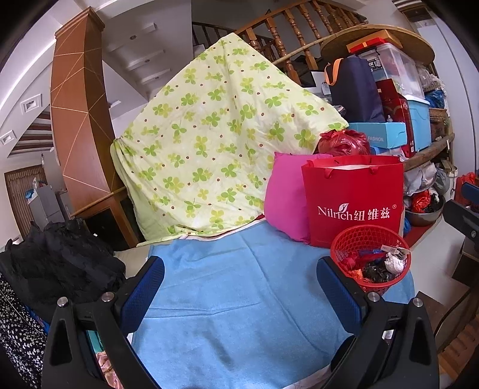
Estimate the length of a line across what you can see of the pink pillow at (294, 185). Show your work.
Actual size ≈ 35.2 cm
Edge pixels: (283, 231), (303, 154)
Apparent size = sqrt((303 - 283)^2 + (231 - 154)^2) = 80 px
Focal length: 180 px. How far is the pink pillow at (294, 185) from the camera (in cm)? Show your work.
Depth = focal length * actual size / apparent size = 180 * 35.2 / 80 = 79.2 cm
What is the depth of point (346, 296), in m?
0.07
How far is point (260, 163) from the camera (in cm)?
108.2
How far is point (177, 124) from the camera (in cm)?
111.7
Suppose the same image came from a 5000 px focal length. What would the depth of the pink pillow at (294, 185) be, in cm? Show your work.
Depth = focal length * actual size / apparent size = 5000 * 35.2 / 80 = 2200.0 cm
